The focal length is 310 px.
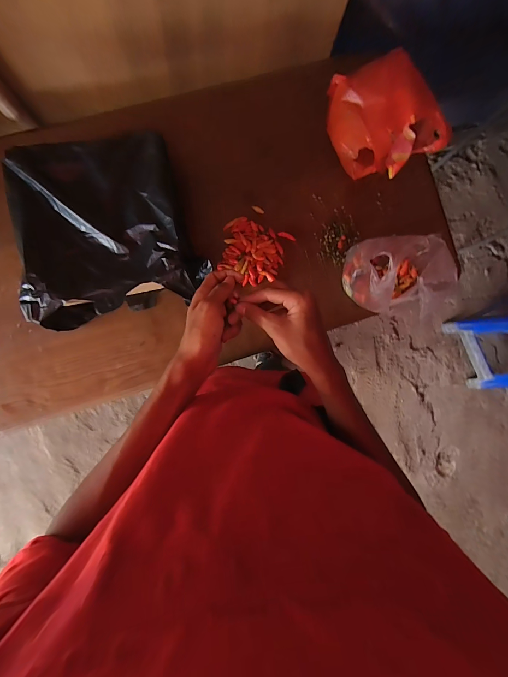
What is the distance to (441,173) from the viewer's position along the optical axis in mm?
1537

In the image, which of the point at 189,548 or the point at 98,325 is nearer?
the point at 189,548

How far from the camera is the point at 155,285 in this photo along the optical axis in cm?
53.8

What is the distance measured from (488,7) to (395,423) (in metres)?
1.66

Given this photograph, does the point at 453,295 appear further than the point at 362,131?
Yes

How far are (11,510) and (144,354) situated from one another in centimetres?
118.3

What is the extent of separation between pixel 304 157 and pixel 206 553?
74.8 cm

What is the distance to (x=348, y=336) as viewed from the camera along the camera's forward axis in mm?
1458

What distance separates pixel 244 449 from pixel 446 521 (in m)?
1.64

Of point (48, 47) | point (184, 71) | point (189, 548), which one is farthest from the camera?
point (184, 71)

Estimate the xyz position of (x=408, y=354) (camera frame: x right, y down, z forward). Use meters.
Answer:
(0.736, 0.074, 1.486)

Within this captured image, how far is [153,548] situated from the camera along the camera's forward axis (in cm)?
18.5

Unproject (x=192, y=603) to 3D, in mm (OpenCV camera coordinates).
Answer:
(-31, 131, 154)

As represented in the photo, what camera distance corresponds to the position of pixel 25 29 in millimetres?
575

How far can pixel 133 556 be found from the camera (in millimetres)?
180

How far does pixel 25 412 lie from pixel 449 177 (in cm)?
194.9

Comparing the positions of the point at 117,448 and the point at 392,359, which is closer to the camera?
the point at 117,448

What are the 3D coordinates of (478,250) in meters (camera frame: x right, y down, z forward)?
(1.060, -0.417, 1.474)

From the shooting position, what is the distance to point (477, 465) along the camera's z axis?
1.48 meters

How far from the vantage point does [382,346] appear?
1471 mm

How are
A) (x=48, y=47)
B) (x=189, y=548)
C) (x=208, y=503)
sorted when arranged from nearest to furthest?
(x=189, y=548), (x=208, y=503), (x=48, y=47)

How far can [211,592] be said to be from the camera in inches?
6.29

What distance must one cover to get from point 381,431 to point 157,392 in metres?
1.37
